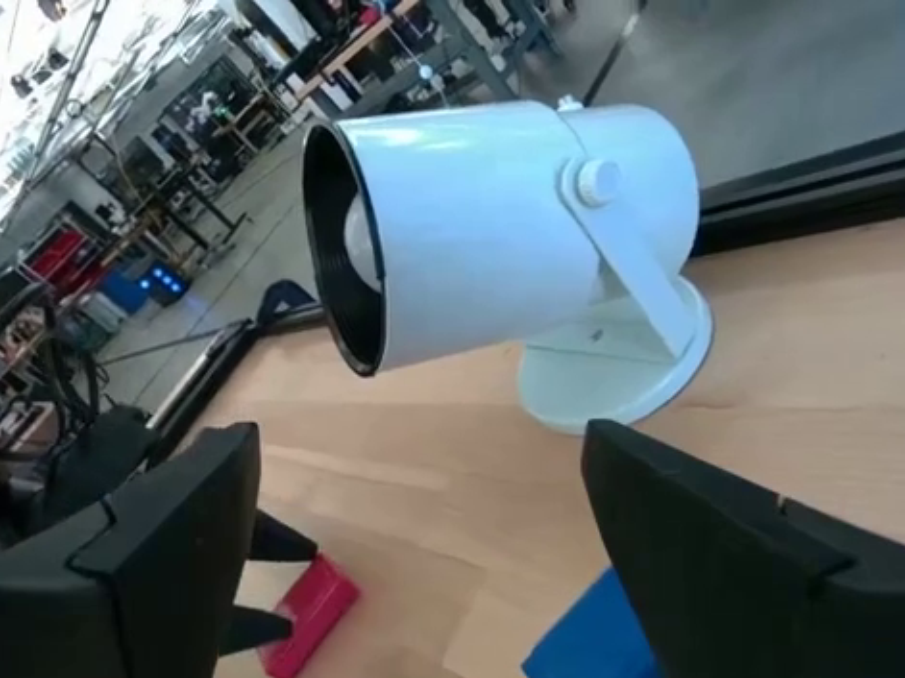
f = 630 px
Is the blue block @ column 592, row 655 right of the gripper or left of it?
Right, that's it.

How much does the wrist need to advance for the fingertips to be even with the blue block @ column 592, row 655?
2.6 in from the fingertips.

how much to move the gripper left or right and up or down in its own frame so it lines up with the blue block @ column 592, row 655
The gripper should go 2.6 in to the right and 4.7 in down.

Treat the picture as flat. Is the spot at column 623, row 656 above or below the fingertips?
The spot at column 623, row 656 appears below the fingertips in the picture.

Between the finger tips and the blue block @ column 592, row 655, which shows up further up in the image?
The finger tips are further up in the image.

